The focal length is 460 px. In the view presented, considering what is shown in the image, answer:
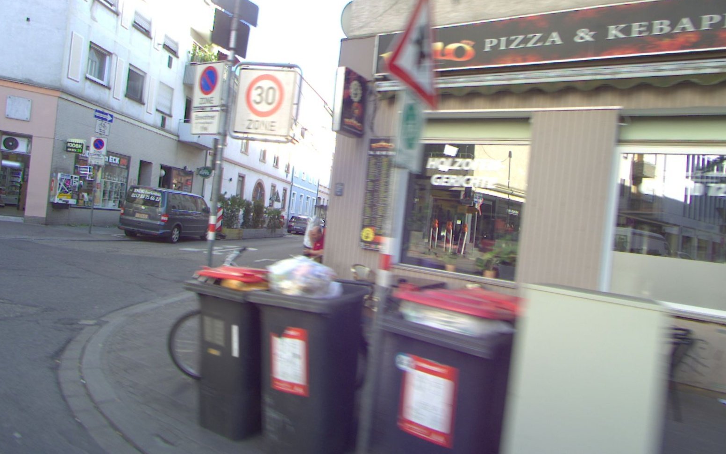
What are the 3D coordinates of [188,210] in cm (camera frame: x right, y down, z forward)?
(-687, -65, 1806)

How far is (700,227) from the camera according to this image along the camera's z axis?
9.38m

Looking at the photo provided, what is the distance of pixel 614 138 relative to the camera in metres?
5.54

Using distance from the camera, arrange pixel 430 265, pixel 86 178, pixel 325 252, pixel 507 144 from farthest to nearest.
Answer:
pixel 86 178 → pixel 325 252 → pixel 430 265 → pixel 507 144

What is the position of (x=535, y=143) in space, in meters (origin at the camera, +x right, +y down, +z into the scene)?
(2.24, -1.04, 5.97)

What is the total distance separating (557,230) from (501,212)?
1070 cm

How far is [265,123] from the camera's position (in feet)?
19.1

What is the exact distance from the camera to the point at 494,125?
6738mm

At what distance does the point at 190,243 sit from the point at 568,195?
16.0 m

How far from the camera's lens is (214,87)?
19.7ft

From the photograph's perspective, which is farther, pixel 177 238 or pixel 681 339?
pixel 177 238

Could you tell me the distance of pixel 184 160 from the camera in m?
24.5

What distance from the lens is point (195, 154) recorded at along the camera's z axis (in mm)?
25563

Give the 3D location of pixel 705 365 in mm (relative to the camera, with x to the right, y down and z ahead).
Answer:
(3703, 1441, 5012)

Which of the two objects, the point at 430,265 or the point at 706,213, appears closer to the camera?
the point at 430,265

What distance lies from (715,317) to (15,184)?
89.2ft

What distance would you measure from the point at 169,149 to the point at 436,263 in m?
19.6

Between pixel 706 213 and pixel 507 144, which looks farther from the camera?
pixel 706 213

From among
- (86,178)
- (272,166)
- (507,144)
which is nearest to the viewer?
(507,144)

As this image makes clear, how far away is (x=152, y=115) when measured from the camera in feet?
69.9

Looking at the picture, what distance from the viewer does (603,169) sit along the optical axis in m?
5.57

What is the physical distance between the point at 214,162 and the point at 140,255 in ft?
53.3

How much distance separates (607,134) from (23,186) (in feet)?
72.9
